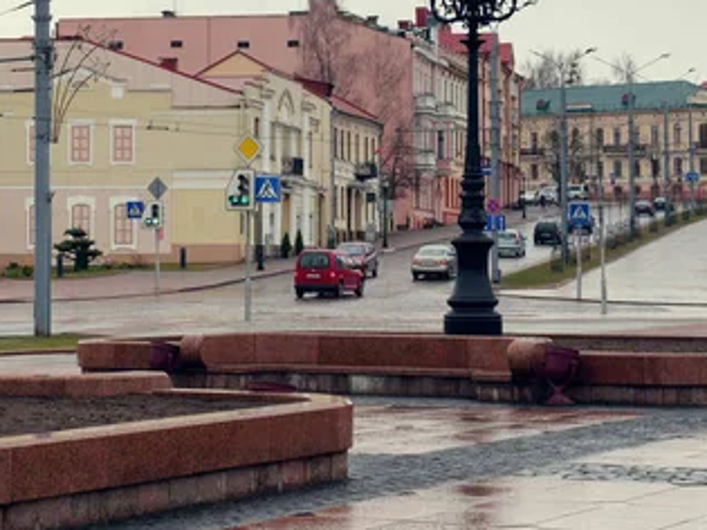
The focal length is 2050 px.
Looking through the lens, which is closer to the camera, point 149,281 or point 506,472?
point 506,472

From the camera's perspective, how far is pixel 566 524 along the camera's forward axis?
12.4 meters

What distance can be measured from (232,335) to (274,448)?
9797mm

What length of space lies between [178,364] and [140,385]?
21.1ft

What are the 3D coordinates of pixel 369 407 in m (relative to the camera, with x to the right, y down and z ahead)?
(0.17, 1.53, 22.09)

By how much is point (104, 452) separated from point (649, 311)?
4297 centimetres

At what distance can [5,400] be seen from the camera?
53.8ft

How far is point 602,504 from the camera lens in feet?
44.3

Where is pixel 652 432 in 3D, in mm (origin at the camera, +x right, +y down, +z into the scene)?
(2786, 1563, 19310)

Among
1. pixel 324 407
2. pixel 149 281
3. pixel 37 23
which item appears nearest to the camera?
pixel 324 407

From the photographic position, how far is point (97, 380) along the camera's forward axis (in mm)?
16900

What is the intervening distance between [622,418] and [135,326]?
2445 centimetres

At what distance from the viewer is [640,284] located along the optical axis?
7179 centimetres

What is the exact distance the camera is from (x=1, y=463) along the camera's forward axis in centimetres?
1159

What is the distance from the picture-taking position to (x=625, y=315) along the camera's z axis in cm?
5103

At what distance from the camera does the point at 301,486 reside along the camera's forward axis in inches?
571

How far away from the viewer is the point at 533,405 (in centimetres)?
2252

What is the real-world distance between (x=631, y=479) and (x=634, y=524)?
8.62 ft

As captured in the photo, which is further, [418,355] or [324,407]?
[418,355]

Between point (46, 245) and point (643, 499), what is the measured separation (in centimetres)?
2417

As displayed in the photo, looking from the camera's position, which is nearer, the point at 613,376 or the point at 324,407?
the point at 324,407

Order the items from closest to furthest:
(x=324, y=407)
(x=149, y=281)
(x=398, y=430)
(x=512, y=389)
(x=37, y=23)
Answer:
(x=324, y=407) < (x=398, y=430) < (x=512, y=389) < (x=37, y=23) < (x=149, y=281)

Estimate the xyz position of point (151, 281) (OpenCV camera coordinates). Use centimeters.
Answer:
(-719, 60, 7267)
